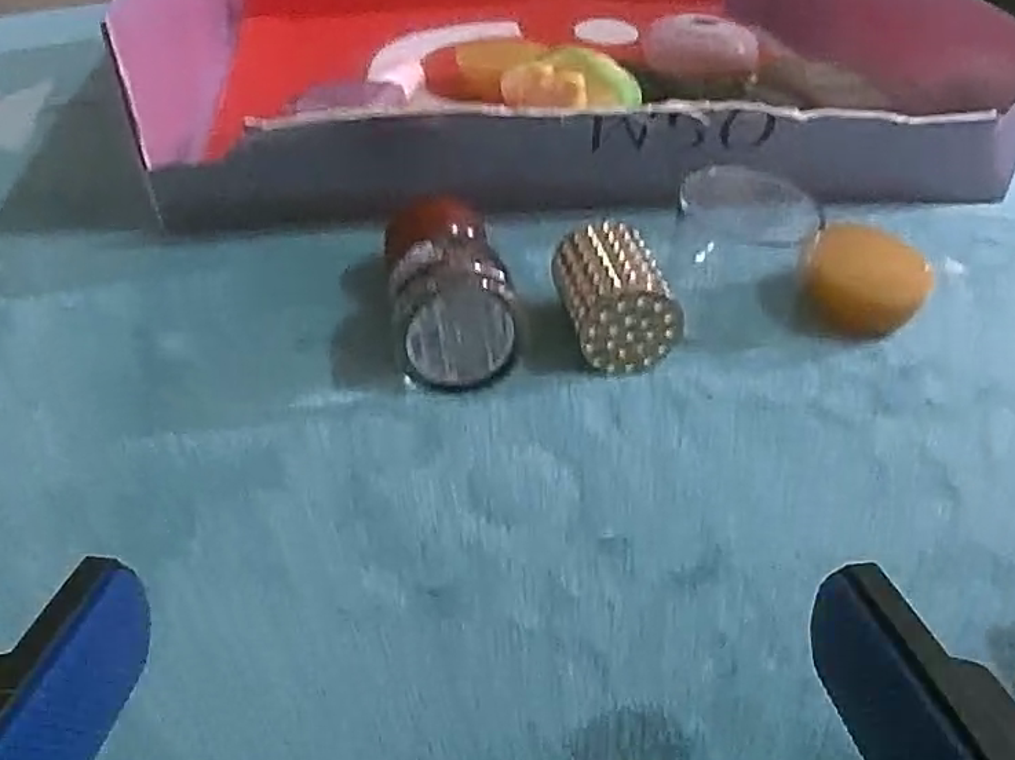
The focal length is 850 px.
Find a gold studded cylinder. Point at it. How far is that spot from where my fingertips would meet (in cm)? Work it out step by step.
Where the fingertips would meet: pixel (472, 553), depth ≈ 13.1 cm
Gold studded cylinder: pixel (616, 295), depth ≈ 18.8 cm
Forward = object depth - fingertip depth = 18.8 - 13.1 = 5.7 cm
Right of the fingertips ≈ 3.2 cm
Down from the fingertips ≈ -4.3 cm
Distance = √(forward² + right² + down²) = √(5.7² + 3.2² + (-4.3)²) = 7.8 cm
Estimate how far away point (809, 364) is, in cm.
20.4
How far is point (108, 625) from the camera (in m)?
0.098
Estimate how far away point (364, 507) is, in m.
0.164
